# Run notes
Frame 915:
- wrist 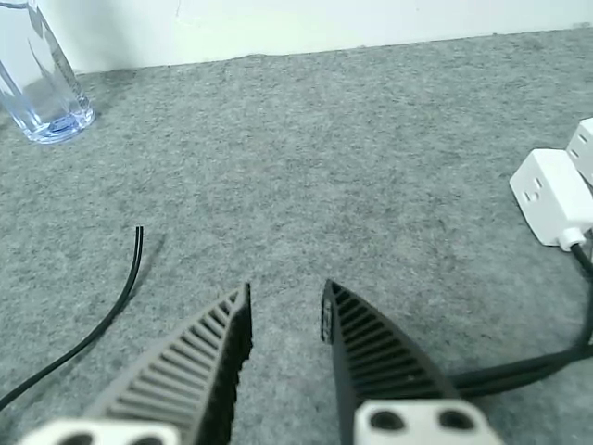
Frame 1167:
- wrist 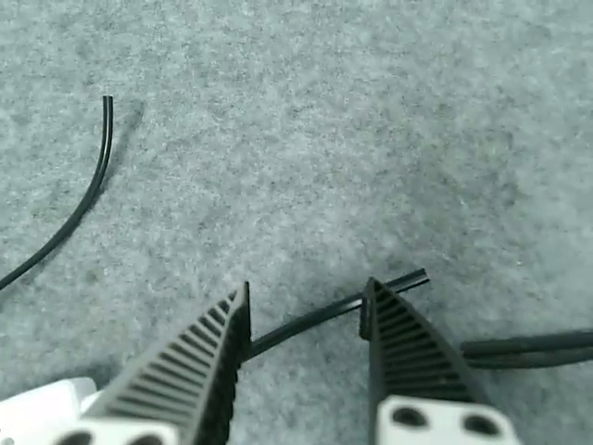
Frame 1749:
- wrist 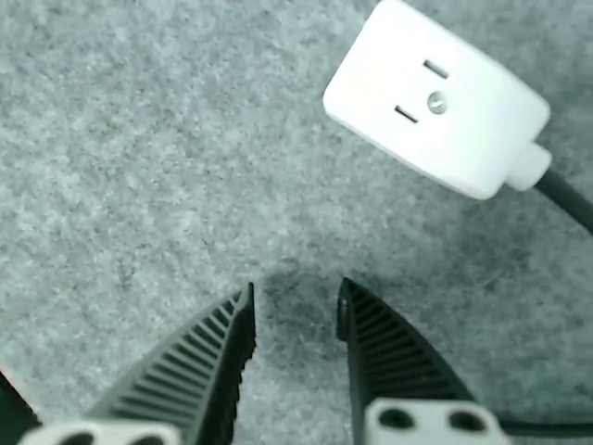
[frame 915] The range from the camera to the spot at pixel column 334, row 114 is 34 centimeters.
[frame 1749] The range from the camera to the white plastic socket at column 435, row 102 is 10 centimeters.
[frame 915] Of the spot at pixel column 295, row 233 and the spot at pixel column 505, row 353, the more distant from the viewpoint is the spot at pixel column 295, row 233.
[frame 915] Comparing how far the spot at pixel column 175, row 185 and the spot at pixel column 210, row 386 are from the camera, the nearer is the spot at pixel column 210, row 386.
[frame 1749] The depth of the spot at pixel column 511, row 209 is 12 centimeters.
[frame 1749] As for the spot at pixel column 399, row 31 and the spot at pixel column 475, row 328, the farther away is the spot at pixel column 475, row 328.
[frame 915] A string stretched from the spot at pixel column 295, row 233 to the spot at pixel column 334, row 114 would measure 13 centimeters.
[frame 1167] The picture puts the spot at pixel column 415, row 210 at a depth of 18 centimeters.
